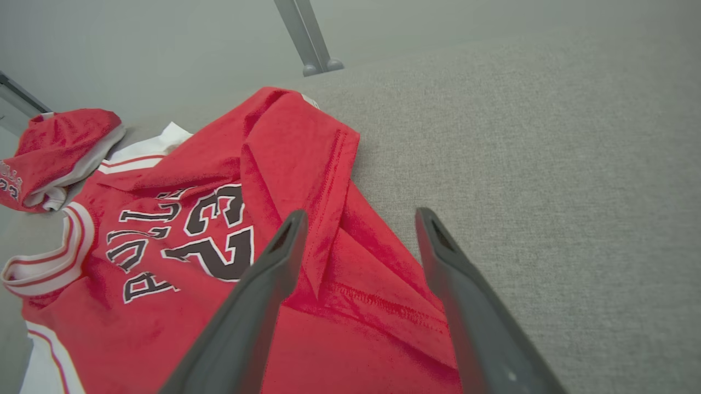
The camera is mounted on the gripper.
<question>Estimate the true distance between the folded hem at (355,284) and point (415,32). Roughly is fine.</question>
<answer>60 centimetres</answer>
<question>How much distance separates the camera from point (415,32)? Roughly is fine.</question>
<answer>58 centimetres</answer>
<question>I'd like to know the distance between point (399,318) and point (638,200). Roughly is fine.</question>
<answer>16 centimetres</answer>
<question>What is the direct line distance between point (435,206) and point (597,106)? Roughly is fine.</question>
<answer>15 centimetres</answer>
<question>How far is point (256,180) away from point (140,265)? Roughly is fine.</question>
<answer>12 centimetres</answer>
<question>What depth would a depth sensor at the camera report for the folded hem at (355,284)? Roughly is fine.</question>
<answer>17 centimetres</answer>
<question>Which of these is closer to the viewer: point (638,200) or point (597,106)?</question>
<answer>Point (638,200)</answer>
